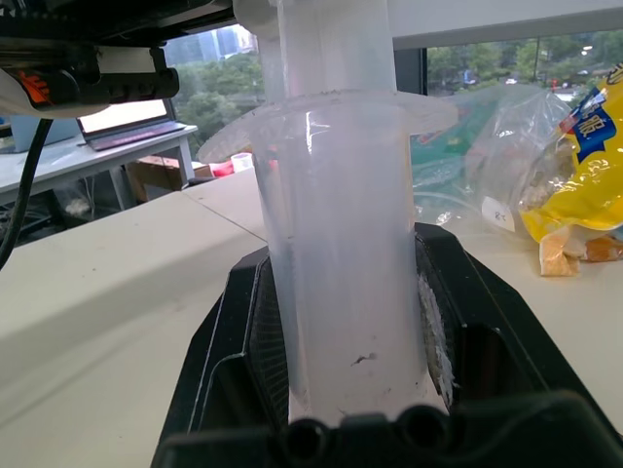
Q1. How far away does point (288, 175) sit from the point where this was shot?
A1. Roughly 3.0 in

Q2. How far is it from point (288, 175) over to point (213, 218)?
A2. Roughly 14.5 in

Q3. Now find how far point (302, 225) is from point (122, 360).
A3. Roughly 8.6 in

Q4. Depth estimate for point (302, 225), please.
A4. Roughly 3.0 in

Q5. What's the as-the-crow-flies distance from point (161, 311) to point (421, 295)?
A5. Roughly 9.6 in

Q6. Depth reading at point (213, 218)?
A6. Roughly 16.9 in

Q7. Point (122, 360) is how far from the camera?
A7. Roughly 9.5 in

Q8. Would you say point (161, 311) lies more than 30 in from where the camera is?
A8. Nope

